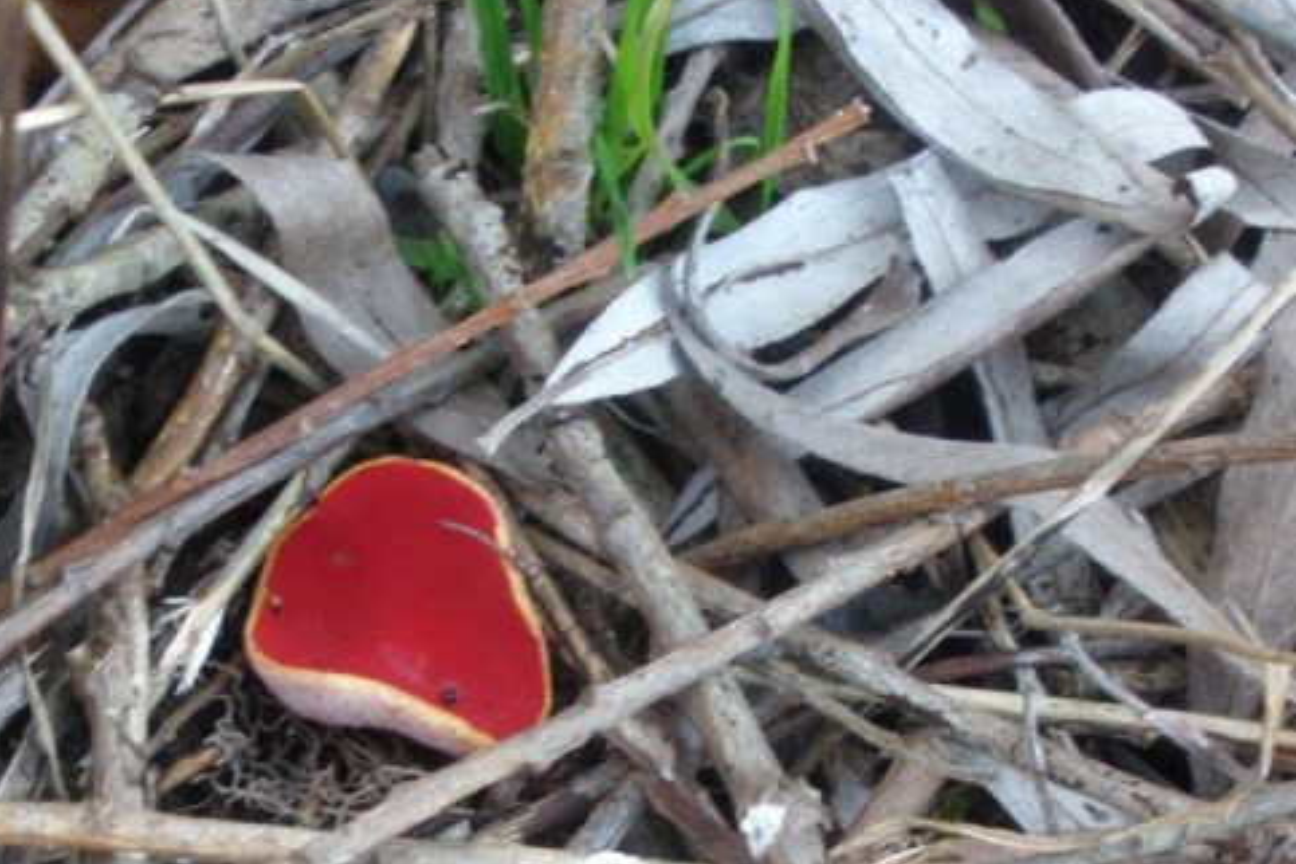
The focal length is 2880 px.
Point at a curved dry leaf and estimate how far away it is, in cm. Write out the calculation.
Location: (766, 280)
Opposite edges: (519, 414), (1023, 199)
Size in the image = sqrt((1023 - 519)**2 + (414 - 199)**2) = 548 px
True size ~ 6.2 cm
Depth = focal length * true size / size in the image = 2880 * 6.2 / 548 = 32.6 cm
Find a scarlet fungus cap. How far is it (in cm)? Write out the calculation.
Location: (401, 613)
Opposite edges: (291, 527), (540, 720)
Size in the image = sqrt((540 - 291)**2 + (720 - 527)**2) = 315 px
True size ~ 3.4 cm
Depth = focal length * true size / size in the image = 2880 * 3.4 / 315 = 31.1 cm
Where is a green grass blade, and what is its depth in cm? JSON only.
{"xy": [492, 20], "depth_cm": 32.0}
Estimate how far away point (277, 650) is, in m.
0.305
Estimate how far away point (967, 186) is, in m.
0.328
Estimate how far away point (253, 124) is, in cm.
32.8
